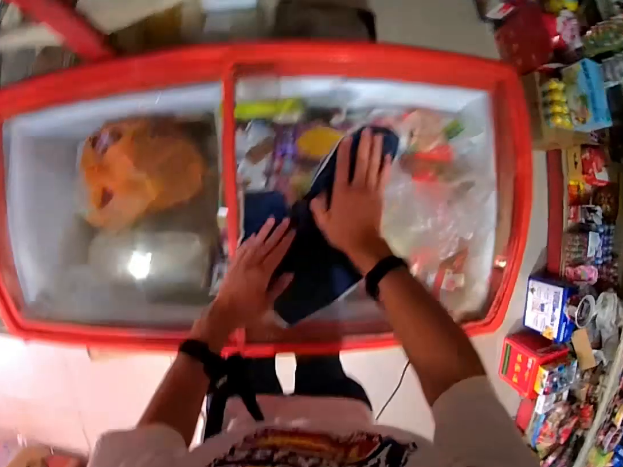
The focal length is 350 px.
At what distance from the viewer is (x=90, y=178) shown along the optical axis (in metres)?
0.691

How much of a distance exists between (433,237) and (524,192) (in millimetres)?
227

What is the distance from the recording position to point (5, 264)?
1.843 feet

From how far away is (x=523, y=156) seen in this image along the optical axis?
0.618 meters

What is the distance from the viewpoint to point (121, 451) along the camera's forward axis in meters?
0.329

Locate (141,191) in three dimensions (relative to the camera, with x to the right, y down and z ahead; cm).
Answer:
(-36.6, -9.3, 69.6)

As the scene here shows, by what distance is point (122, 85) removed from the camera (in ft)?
2.306

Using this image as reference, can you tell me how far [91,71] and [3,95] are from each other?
23.8cm

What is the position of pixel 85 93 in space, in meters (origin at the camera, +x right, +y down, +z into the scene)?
(-0.529, -0.344, 0.670)

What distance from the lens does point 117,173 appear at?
67.1 cm

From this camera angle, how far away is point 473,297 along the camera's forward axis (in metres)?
0.792

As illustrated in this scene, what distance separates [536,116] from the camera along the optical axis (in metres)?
1.296

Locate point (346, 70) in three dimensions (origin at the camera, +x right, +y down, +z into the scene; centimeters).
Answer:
(8.4, -34.5, 69.6)

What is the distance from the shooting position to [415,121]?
72.4 cm
